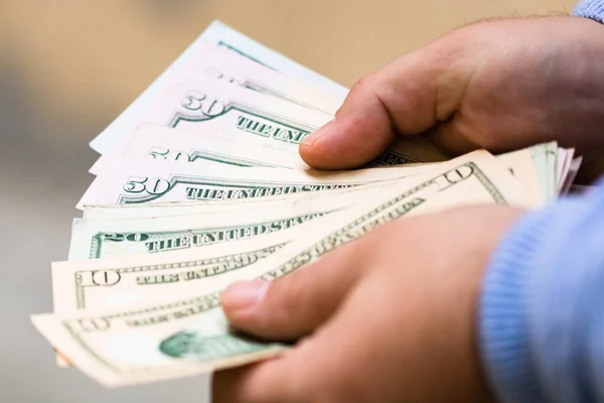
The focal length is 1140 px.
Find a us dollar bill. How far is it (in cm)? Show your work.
Location: (201, 313)
Endpoints: (81, 366), (503, 168)
Apparent size = √((503 − 81)² + (366 − 168)²) = 466 px
Real size ≈ 13.5 cm
Distance from the camera = focal length × real size ÷ apparent size = 1140 × 13.5 ÷ 466 = 33.0 cm
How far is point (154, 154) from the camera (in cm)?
44.1
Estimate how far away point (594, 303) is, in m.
0.272
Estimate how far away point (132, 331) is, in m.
0.325
